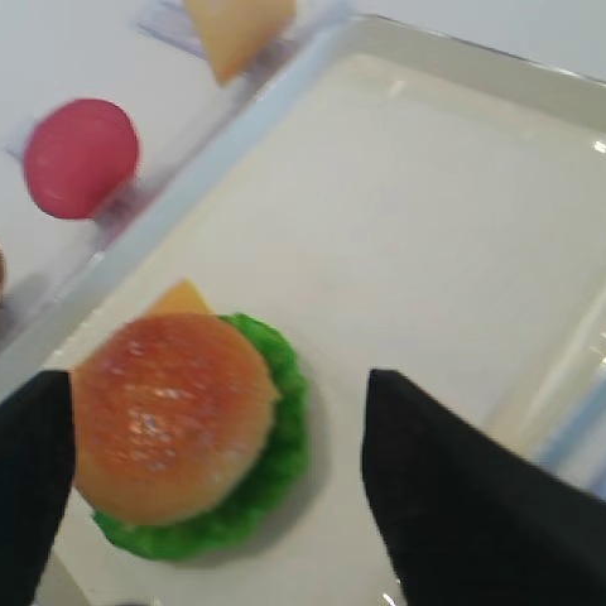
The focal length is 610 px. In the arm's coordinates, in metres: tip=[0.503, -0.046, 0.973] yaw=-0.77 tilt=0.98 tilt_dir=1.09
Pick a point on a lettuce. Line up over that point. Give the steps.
Lettuce: pixel (225, 527)
Spot straight below the gripper: (376, 545)
Error right in the picture ≈ -0.059 m
Error up in the picture ≈ 0.006 m
Picture right, in the arm's axes = (cos(yaw), sin(yaw)) = (cos(-0.77), sin(-0.77)) = (0.718, -0.696)
Picture up, in the arm's axes = (-sin(yaw), cos(yaw)) = (0.696, 0.718)
Move = error right × picture right + error up × picture up = -0.059 × (0.718, -0.696) + 0.006 × (0.696, 0.718) = (-0.038, 0.045) m
Goal = tip + move = (0.503, -0.046) + (-0.038, 0.045) = (0.465, -0.001) m
Distance to move = √((-0.038)² + 0.045²) = 0.059 m
Lined up before the move (within 0.02 m)? 0.059 ≥ 0.02, so no
